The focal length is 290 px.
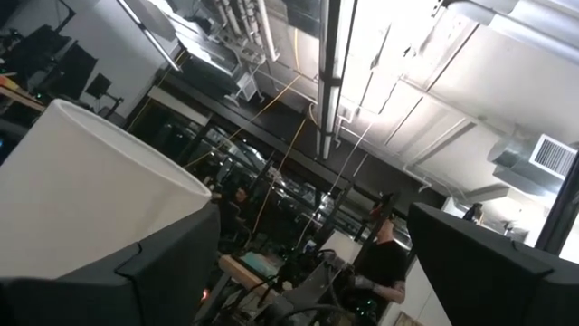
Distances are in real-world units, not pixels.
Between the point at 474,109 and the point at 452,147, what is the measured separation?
0.936 metres

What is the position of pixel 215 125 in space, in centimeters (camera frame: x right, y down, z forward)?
(-140.3, -75.1, 542.1)

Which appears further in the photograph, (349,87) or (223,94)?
(223,94)

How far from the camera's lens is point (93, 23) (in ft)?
13.271

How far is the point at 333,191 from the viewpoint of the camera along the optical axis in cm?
518.6

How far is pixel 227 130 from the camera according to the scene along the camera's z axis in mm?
5409

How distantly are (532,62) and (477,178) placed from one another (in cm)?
240.8

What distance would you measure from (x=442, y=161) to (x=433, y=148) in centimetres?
33.7

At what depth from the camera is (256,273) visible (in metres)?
2.101

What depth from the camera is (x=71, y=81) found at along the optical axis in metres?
4.009

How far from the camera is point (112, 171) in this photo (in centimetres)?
20.5

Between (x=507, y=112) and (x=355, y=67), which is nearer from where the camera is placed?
(x=507, y=112)

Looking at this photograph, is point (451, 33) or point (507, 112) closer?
point (451, 33)

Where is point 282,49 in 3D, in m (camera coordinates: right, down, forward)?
(-0.119, -1.536, 3.854)

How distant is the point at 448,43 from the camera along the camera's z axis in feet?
8.210

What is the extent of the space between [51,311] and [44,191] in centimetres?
21.4

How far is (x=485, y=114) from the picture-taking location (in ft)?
10.065
